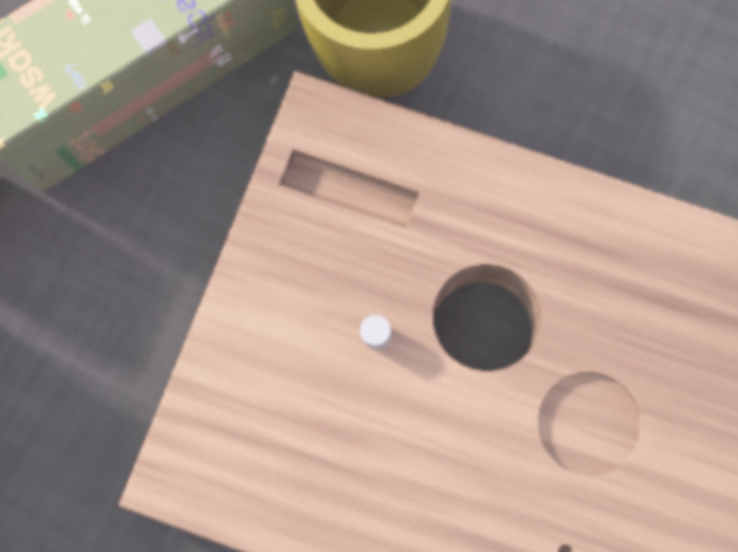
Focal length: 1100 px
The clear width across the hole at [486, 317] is 3.4 cm.
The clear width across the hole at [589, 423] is 3.2 cm.
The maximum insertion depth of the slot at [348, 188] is 0.7 cm.
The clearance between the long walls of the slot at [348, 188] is 1.3 cm.
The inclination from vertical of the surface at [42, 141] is 0°.
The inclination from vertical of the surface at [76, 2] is 90°.
